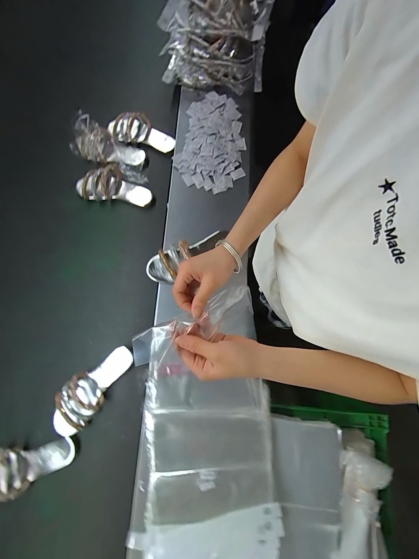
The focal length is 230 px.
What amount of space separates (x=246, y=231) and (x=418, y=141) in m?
0.203

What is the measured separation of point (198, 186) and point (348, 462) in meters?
0.809

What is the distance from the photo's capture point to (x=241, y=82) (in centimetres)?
73.7

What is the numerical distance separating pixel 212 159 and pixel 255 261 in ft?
1.153

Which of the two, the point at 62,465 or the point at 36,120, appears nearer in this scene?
the point at 62,465

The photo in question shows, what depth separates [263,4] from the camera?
0.618 meters

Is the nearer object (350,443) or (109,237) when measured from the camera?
(350,443)

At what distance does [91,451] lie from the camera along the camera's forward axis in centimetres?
54.9

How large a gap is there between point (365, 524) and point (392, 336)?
57.1 centimetres

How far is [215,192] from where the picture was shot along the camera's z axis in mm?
687

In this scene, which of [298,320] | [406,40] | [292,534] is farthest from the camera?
[292,534]

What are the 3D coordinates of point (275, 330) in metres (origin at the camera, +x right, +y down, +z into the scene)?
(0.206, 0.160, 0.713)

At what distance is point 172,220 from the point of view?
67.4 centimetres

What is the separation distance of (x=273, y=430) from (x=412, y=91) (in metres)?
0.608

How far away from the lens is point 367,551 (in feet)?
1.601

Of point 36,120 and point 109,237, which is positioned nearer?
point 109,237

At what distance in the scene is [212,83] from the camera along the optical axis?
2.480 ft

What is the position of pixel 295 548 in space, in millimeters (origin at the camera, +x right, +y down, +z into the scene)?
(185, 577, 490)

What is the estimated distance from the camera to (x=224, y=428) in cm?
52.7

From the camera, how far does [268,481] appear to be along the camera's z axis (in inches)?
19.20

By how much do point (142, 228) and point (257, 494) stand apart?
746 mm

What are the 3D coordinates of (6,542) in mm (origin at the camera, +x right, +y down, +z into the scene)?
(-484, 627, 544)

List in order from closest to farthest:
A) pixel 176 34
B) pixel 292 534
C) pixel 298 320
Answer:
pixel 298 320
pixel 292 534
pixel 176 34
